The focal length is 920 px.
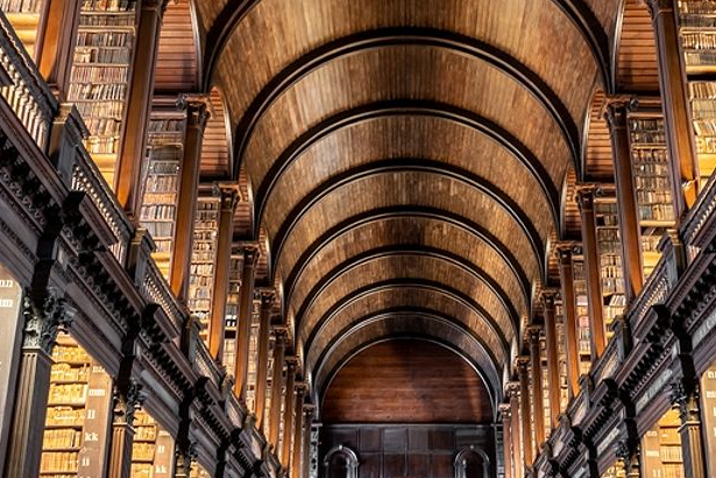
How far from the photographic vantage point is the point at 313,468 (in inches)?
1054

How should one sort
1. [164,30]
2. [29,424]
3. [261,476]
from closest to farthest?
[29,424] → [164,30] → [261,476]

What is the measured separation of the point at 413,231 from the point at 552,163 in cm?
744

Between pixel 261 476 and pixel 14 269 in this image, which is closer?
pixel 14 269

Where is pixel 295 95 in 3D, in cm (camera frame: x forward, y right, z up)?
(1727, -115, 265)

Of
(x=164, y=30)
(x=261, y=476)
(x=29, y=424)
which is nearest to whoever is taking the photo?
(x=29, y=424)

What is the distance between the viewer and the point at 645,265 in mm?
11748

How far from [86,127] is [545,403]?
1278 cm

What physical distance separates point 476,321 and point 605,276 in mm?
12592

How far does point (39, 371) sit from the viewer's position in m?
7.10

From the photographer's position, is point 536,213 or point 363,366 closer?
point 536,213

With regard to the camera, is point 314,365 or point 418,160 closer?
point 418,160

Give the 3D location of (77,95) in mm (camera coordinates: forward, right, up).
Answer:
(10229, -3030, 1545)

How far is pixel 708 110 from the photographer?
1009cm

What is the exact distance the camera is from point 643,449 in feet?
35.5

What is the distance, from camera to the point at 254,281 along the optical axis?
1895 centimetres

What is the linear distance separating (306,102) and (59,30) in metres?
10.0

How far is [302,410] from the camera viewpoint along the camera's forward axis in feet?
81.6

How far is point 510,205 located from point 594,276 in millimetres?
6036

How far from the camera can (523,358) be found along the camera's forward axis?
22.0 m

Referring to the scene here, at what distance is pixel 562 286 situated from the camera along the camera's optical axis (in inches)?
646

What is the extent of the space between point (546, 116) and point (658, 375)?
24.1 feet

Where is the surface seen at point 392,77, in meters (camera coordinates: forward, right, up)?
(18.05, 0.70, 3.12)
